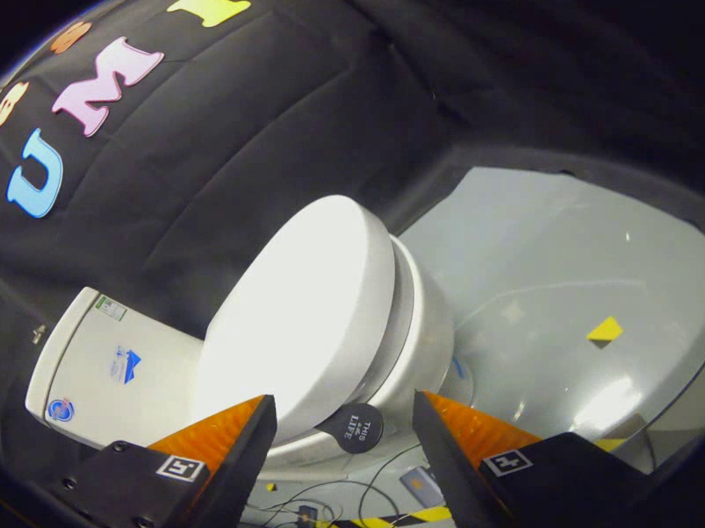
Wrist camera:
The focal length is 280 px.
Give me the range from the camera to the surface at (218, 86). Use centimetres. Reply in plain English.
Answer:
Around 59.5 cm.
Please report how much more distance separates the camera from the surface at (337, 104) than from the surface at (175, 119). Use centimetres. Reply in plain English.
Answer:
17.7 cm farther.
Which is further into the scene, the surface at (223, 296) or the surface at (133, 208)? Reply in plain English.
Answer:
The surface at (223, 296), I'd say.
For this image, is the camera closer to the surface at (182, 306) or not, when compared with the surface at (497, 255)? Write 1 for yes and 0 for no.
Answer:
0
How far apart are the surface at (223, 296) and the surface at (182, 306) in real space, point to point (centimetres)? Reply in plain English.
Answer:
That's roughly 18.0 cm.
